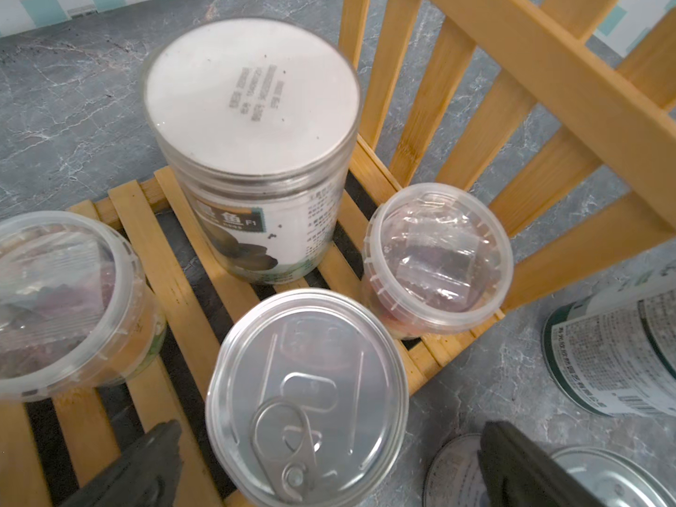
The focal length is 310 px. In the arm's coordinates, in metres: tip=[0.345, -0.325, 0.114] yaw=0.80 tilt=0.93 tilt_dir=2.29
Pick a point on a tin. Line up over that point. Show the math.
Tin: pixel (308, 395)
Spot straight below the gripper: (321, 439)
Gap right in the picture ≈ -0.005 m
Gap up in the picture ≈ 0.015 m
Picture right, in the arm's axes = (cos(yaw), sin(yaw)) = (cos(0.80), sin(0.80)) = (0.697, 0.717)
Picture up, in the arm's axes = (-sin(yaw), cos(yaw)) = (-0.717, 0.697)
Move = gap right * picture right + gap up * picture up = -0.005 * (0.697, 0.717) + 0.015 * (-0.717, 0.697) = (-0.014, 0.007) m
Target = tip + move = (0.345, -0.325) + (-0.014, 0.007) = (0.331, -0.318) m
Length of the move = sqrt((-0.014)^2 + 0.007^2) = 0.016 m
Lined up already (within 0.02 m)? 0.016 < 0.02, so yes
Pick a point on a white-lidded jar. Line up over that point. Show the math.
White-lidded jar: pixel (252, 89)
Spot straight below the gripper: (321, 439)
Gap right in the picture ≈ -0.032 m
Gap up in the picture ≈ 0.116 m
Picture right, in the arm's axes = (cos(yaw), sin(yaw)) = (cos(0.80), sin(0.80)) = (0.697, 0.717)
Picture up, in the arm's axes = (-sin(yaw), cos(yaw)) = (-0.717, 0.697)
Move = gap right * picture right + gap up * picture up = -0.032 * (0.697, 0.717) + 0.116 * (-0.717, 0.697) = (-0.105, 0.058) m
Target = tip + move = (0.345, -0.325) + (-0.105, 0.058) = (0.240, -0.267) m
Length of the move = sqrt((-0.105)^2 + 0.058^2) = 0.120 m
Lined up already (within 0.02 m)? 0.120 >= 0.02, so no
